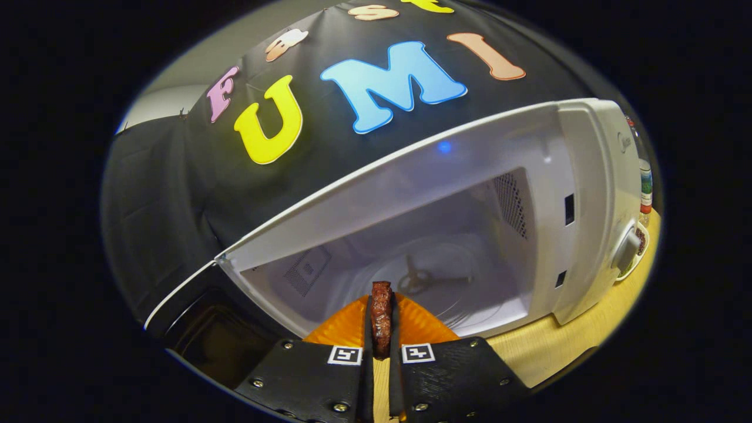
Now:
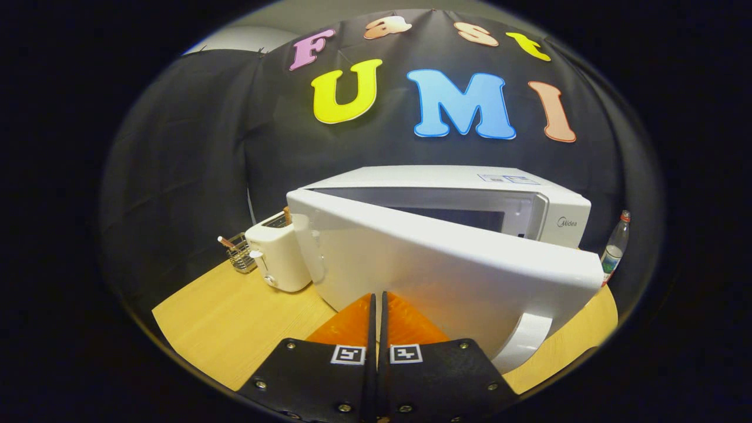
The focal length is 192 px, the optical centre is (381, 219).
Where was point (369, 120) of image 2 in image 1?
[306, 141]
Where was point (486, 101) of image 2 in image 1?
[416, 68]
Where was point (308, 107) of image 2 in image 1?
[244, 154]
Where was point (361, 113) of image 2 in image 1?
[295, 137]
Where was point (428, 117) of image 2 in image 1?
[363, 110]
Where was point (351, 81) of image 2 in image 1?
[270, 109]
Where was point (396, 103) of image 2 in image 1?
[324, 112]
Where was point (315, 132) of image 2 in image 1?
[262, 177]
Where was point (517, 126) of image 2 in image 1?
[461, 80]
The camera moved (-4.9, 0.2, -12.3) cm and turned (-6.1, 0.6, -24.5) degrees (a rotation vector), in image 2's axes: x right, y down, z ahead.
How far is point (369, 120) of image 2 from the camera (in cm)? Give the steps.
Same point in image 1: (306, 141)
Lens distortion: too large to triangulate
Depth ≈ 58.5 cm
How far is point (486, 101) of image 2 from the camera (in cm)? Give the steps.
Same point in image 1: (416, 68)
Lens distortion: too large to triangulate
Depth ≈ 43.9 cm
